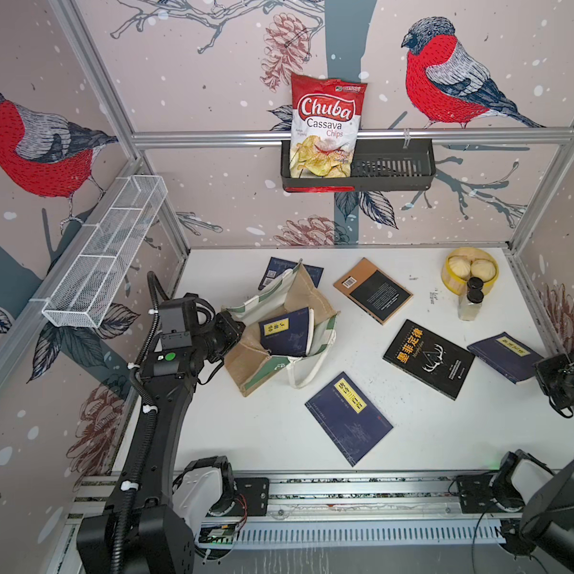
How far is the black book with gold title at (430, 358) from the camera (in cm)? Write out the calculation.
Edge pixels: (393, 339), (466, 377)
Physical size ≈ 21.1 cm
Size in pixels = sqrt((466 - 393)^2 + (377 - 339)^2) = 82 px
Focal length ≈ 350 px
Depth = focal length * physical size / size in pixels = 350 * 21.1 / 82 = 90.1 cm
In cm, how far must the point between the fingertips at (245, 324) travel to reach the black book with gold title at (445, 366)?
53.1
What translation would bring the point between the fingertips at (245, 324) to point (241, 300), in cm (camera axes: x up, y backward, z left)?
5.8, 2.3, 0.4
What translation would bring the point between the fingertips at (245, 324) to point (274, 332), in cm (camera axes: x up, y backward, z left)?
-4.4, -15.7, -4.0
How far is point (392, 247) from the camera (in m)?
1.270
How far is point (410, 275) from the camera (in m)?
1.156
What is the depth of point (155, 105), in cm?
90.0
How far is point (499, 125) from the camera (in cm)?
95.0
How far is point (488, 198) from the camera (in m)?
1.138
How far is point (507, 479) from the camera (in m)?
0.665
